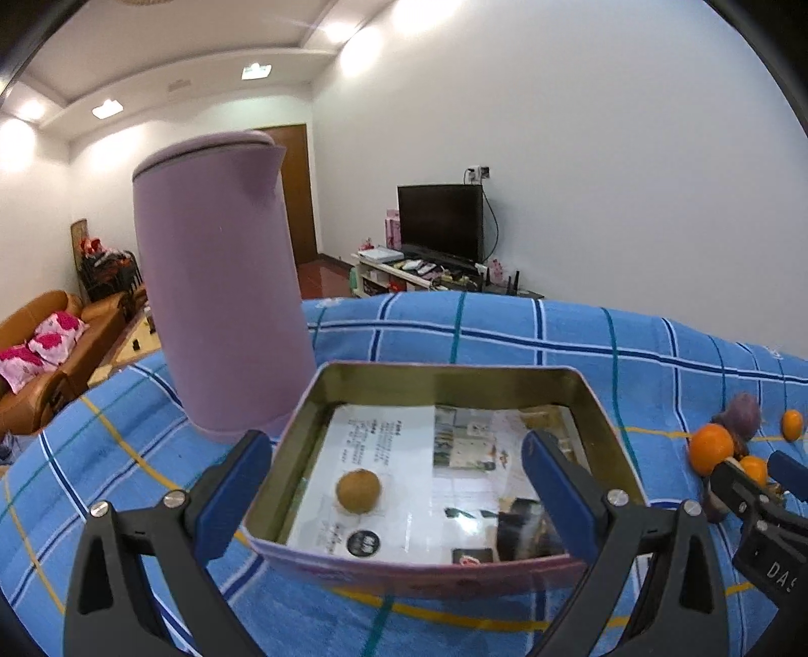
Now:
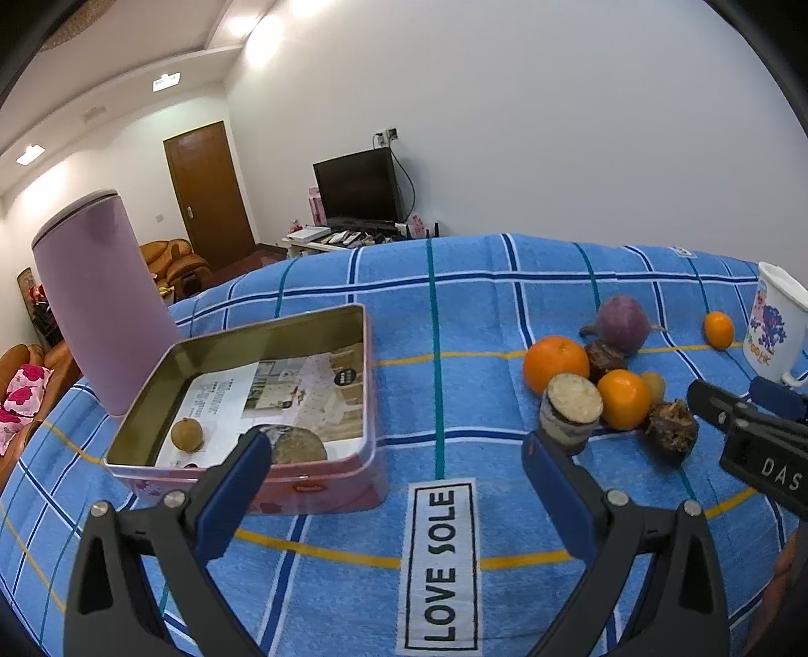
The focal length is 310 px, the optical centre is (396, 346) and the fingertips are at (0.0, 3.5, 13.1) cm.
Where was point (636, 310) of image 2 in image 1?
[756, 406]
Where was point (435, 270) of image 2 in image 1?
[617, 343]
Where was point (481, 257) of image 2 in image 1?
[651, 338]
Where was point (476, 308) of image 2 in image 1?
[648, 387]
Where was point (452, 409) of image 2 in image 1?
[648, 483]
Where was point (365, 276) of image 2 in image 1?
[553, 334]
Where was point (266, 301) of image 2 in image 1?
[437, 335]
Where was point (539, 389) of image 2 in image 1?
[704, 470]
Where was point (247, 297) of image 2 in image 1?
[409, 324]
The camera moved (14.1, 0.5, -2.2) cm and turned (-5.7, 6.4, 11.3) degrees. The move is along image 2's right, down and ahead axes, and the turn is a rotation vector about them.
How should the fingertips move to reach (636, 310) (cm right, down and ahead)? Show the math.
Match in image 1: (756, 406)
Lens distortion: too large to triangulate
Estimated depth ≈ 18.9 cm
Right of the camera ≈ 19.0 cm
Down from the camera ≈ -2.8 cm
From the fingertips = (right, down, depth) - fingertips = (19.0, -2.8, 18.9) - (0.0, 3.5, 13.1) = (19.0, -6.3, 5.8) cm
Between the fingers? no
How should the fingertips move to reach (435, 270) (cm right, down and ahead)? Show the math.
Match in image 1: (617, 343)
Lens distortion: too large to triangulate
Estimated depth ≈ 28.4 cm
Right of the camera ≈ 3.7 cm
Down from the camera ≈ -7.1 cm
From the fingertips = (right, down, depth) - fingertips = (3.7, -7.1, 28.4) - (0.0, 3.5, 13.1) = (3.7, -10.6, 15.3) cm
Between the fingers? no
